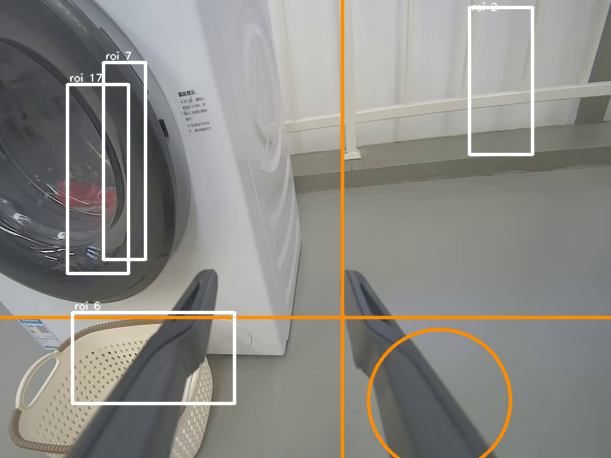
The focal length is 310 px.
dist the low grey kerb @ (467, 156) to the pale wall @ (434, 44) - 35.1 centimetres
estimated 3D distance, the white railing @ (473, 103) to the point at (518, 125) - 24.8 centimetres
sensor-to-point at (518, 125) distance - 114.8 centimetres
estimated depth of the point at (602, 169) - 97.6 centimetres
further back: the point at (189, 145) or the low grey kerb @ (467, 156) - The low grey kerb @ (467, 156)
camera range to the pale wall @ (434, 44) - 97.4 centimetres
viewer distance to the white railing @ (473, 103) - 102.6 centimetres
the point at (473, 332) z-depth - 57.5 centimetres
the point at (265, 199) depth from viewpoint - 46.3 centimetres
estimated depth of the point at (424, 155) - 107.3 centimetres
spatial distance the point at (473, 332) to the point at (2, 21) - 77.2 centimetres
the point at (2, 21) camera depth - 26.0 centimetres
